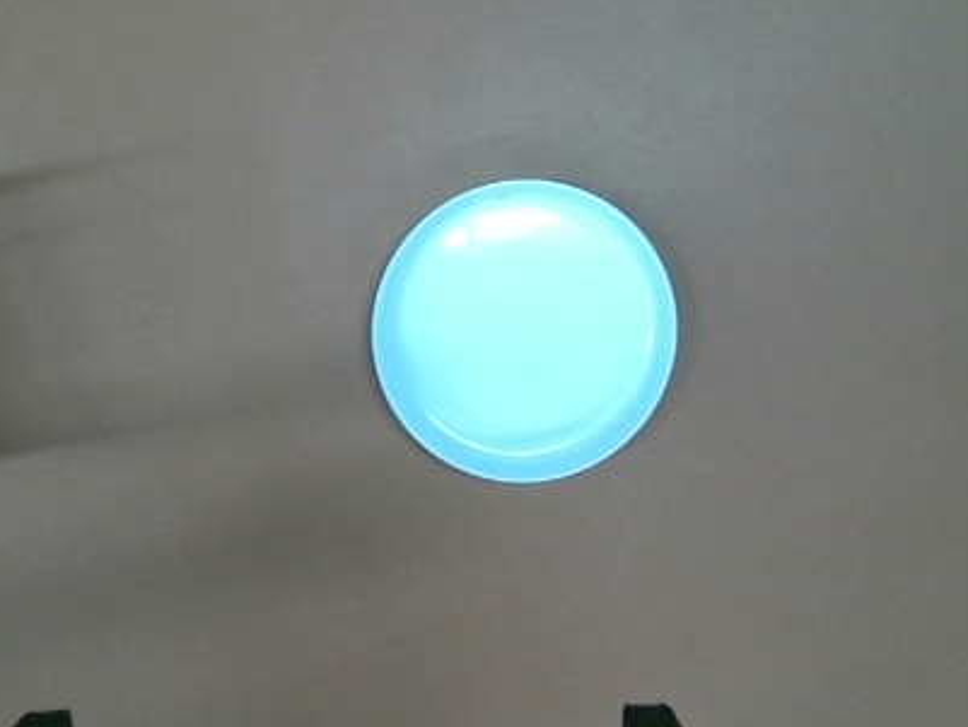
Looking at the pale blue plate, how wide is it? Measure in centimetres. 18.7 cm.
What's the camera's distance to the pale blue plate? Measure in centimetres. 58.3 cm.
